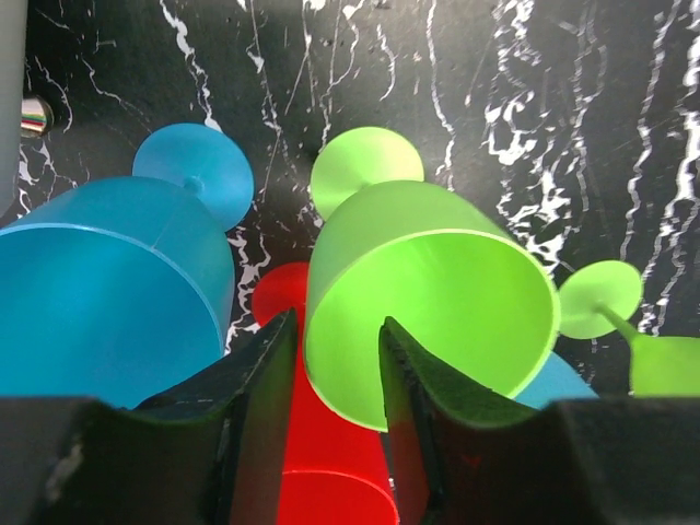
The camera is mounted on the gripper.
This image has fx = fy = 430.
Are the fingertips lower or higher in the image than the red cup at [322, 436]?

Higher.

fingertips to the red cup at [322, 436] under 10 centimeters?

Yes.

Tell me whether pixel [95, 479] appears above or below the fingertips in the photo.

Below.

